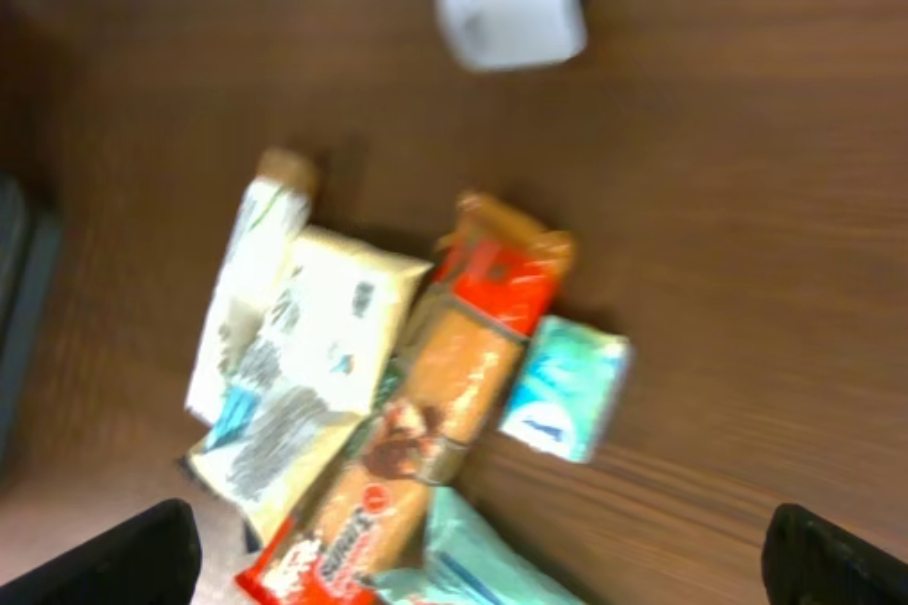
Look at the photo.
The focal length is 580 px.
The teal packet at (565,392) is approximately 0.06 m in width.
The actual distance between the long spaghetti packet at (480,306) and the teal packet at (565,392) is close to 0.07 m.
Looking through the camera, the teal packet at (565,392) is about 0.33 m away.
